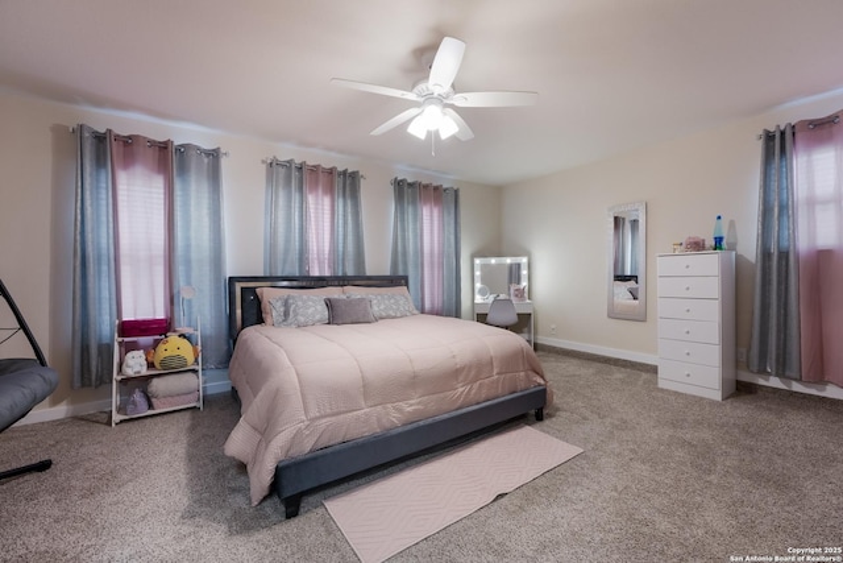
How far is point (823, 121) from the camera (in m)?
2.693
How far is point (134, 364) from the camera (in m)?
2.742
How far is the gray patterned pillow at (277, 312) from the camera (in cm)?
311.3
